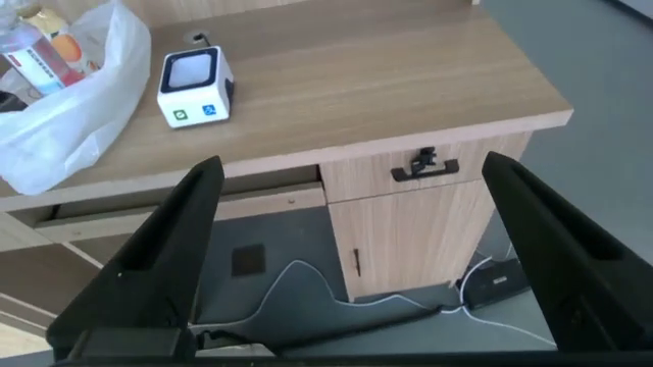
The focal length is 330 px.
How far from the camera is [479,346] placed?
979 millimetres

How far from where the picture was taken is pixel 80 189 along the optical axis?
45.2 cm

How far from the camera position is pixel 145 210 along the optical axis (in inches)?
20.78

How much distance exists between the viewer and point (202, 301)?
996 millimetres

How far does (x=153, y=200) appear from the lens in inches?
20.95
